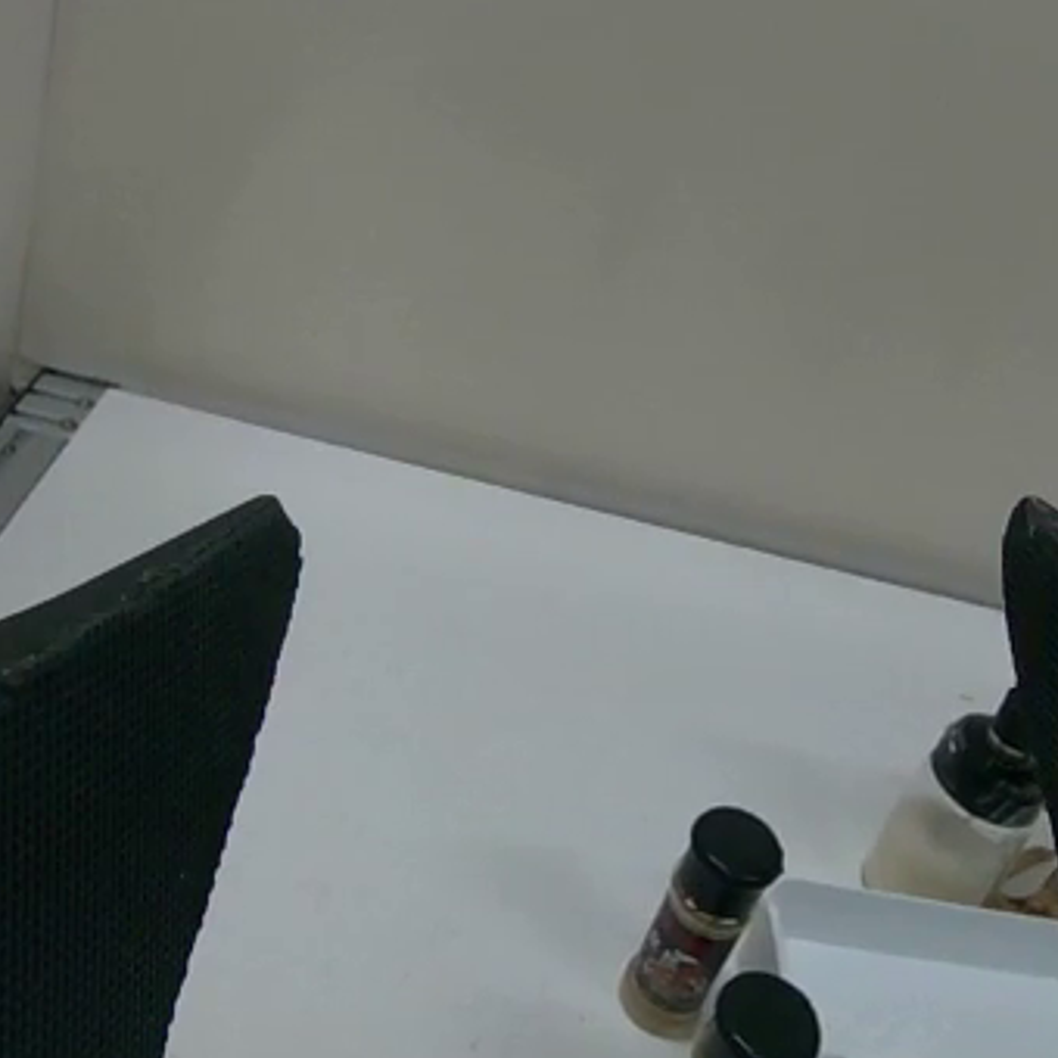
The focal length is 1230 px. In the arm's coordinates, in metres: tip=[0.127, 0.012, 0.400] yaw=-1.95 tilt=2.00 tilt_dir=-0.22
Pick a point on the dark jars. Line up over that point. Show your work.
Dark jars: pixel (698, 913)
Spot straight below the gripper: below the image
Offset right in the image ≈ 0.120 m
Offset up in the image ≈ 0.242 m
Image right, in the arm's axes = (cos(yaw), sin(yaw)) = (cos(-1.95), sin(-1.95)) = (-0.370, -0.929)
Image up, in the arm's axes = (-sin(yaw), cos(yaw)) = (0.929, -0.370)
Move = offset right × image right + offset up × image up = 0.120 × (-0.370, -0.929) + 0.242 × (0.929, -0.370) = (0.180, -0.201) m
New position = tip + move = (0.127, 0.012) + (0.180, -0.201) = (0.307, -0.189) m
Length of the move = √(0.180² + (-0.201)²) = 0.270 m
Lined up already (within 0.02 m)? 0.270 ≥ 0.02, so no
